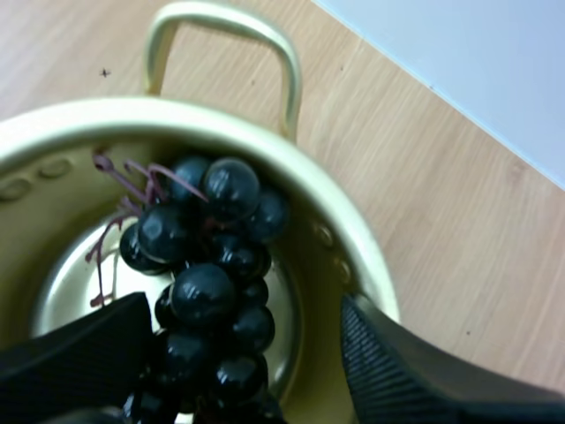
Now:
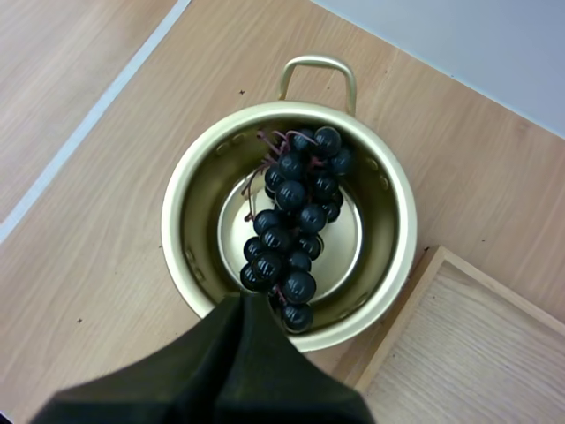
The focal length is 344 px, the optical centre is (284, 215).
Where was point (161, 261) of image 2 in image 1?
out of view
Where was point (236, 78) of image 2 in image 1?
[97, 46]
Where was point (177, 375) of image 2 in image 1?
on the gripper
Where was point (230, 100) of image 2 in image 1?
[83, 84]
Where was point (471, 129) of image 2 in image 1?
[455, 166]
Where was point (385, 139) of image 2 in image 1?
[337, 171]
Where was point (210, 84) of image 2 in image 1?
[46, 50]
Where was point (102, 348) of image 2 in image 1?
out of view
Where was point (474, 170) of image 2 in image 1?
[458, 227]
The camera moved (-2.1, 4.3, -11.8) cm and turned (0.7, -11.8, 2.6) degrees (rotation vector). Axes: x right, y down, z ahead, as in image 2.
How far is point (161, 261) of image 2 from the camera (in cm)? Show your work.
Same point in image 1: out of view, so can't triangulate
Depth by eye ≈ 28.9 cm
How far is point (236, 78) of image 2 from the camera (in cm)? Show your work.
Same point in image 1: (97, 46)
Lens distortion: small
Corrected for the turn = (97, 46) rotated by (-0.7, 11.8, -2.6) degrees = (175, 71)
Parallax in x = 175 - 236 = -61 px
Pixels from centre = 175 - 284 = -109 px
Depth = (focal length × move right - pixels from centre × move ahead) / parallax = (344 × (-2.1) - (-109) × (-11.8)) / (-61) = (-722.4 - 1286.2) / (-61) = -2008.6 / (-61) = 32.9 cm
